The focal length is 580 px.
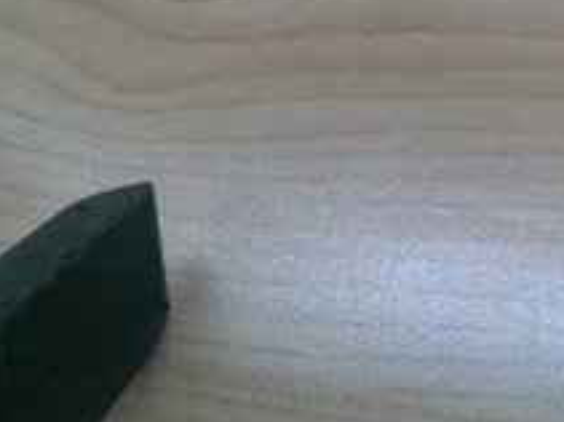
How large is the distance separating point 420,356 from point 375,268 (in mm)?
18

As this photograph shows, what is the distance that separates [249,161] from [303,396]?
0.151ft

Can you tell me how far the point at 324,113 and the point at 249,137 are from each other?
0.63 inches

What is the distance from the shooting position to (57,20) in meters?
0.138

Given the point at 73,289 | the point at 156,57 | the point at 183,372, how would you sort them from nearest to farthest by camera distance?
the point at 73,289 < the point at 183,372 < the point at 156,57

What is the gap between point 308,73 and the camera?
12.4 cm

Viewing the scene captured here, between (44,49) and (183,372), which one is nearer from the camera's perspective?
(183,372)

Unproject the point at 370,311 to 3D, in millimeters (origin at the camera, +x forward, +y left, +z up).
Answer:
(106, -16, -18)

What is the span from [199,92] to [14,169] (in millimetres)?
39

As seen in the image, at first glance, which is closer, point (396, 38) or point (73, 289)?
point (73, 289)

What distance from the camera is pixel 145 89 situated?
5.06 inches

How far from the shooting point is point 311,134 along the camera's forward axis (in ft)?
0.391

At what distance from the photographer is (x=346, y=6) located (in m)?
0.128

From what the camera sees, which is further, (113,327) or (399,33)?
(399,33)

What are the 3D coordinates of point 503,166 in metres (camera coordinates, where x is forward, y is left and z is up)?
(0.110, -0.044, 0.009)

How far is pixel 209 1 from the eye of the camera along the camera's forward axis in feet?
0.440

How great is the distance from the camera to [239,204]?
0.117m

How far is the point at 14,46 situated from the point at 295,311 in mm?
86

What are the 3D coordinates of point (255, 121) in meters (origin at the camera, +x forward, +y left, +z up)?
(0.122, 0.005, 0.019)

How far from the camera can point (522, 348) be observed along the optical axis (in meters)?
0.099

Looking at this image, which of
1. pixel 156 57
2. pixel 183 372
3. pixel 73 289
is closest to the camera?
pixel 73 289

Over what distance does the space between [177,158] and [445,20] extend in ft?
0.213

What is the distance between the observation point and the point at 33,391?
0.221 ft
